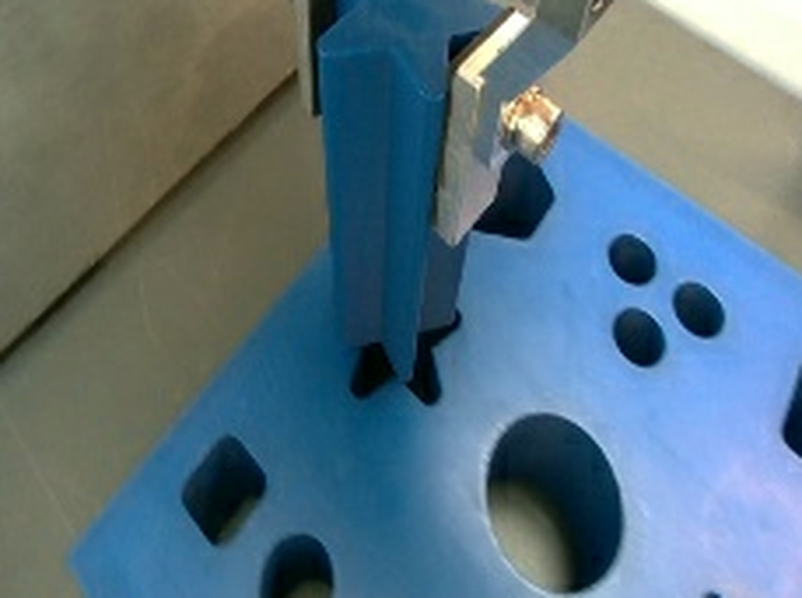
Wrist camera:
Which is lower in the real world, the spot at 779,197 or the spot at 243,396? the spot at 779,197
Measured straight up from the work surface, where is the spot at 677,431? about 49 millimetres
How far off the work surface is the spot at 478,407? about 49 millimetres
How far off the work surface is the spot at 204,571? about 50 millimetres
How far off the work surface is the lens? about 225 millimetres
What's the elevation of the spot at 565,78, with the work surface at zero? about 0 millimetres
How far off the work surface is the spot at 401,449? about 49 millimetres
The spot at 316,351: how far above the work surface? about 50 millimetres
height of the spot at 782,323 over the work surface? about 49 millimetres
